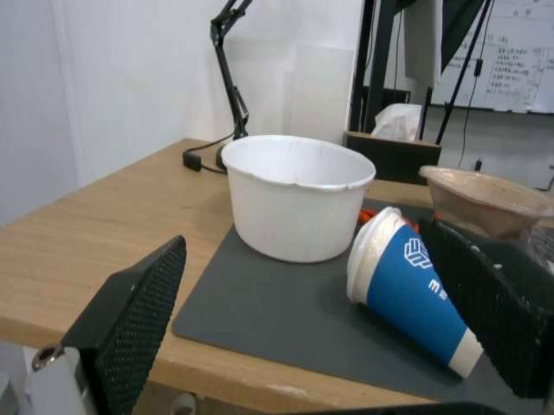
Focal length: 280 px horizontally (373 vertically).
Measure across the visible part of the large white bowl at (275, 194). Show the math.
Real size ≈ 17.6 cm
Edges: (229, 184), (358, 213)
Size in pixels = √((358 − 229)² + (213 − 184)²) = 132 px
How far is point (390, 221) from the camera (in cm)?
27.7
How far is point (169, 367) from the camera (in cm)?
24.5
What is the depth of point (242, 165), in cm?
47.3
